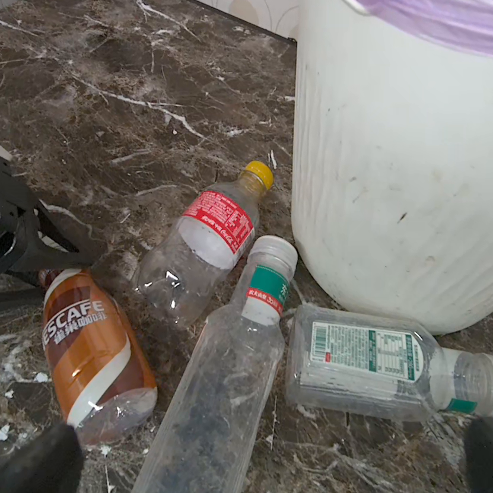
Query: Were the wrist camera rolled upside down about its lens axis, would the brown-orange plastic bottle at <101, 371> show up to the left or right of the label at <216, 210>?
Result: right
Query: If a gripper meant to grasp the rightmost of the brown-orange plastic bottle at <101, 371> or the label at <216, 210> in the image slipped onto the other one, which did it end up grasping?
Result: the brown-orange plastic bottle
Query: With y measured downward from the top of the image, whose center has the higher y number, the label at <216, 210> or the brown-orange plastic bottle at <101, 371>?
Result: the brown-orange plastic bottle
